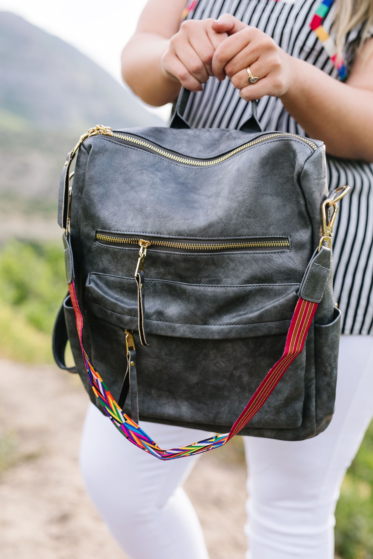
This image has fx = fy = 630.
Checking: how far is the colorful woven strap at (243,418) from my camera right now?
Roughly 70 cm
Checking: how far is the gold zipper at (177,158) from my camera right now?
Roughly 74 cm
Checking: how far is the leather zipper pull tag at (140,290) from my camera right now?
Roughly 72 cm
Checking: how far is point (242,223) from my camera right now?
Roughly 70 cm
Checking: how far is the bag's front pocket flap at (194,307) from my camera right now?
Roughly 72 cm
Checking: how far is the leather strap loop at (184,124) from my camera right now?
Roughly 81 cm
